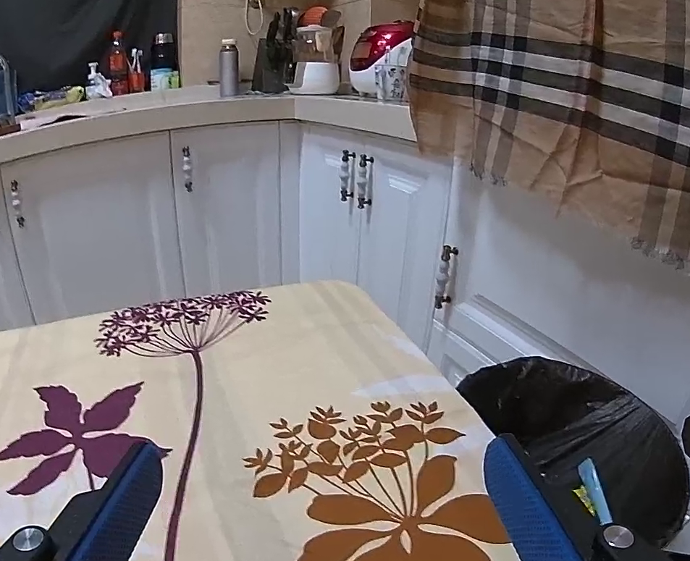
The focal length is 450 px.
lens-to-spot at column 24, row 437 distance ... 23.8cm
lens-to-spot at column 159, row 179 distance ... 102.4cm
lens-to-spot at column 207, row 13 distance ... 135.9cm
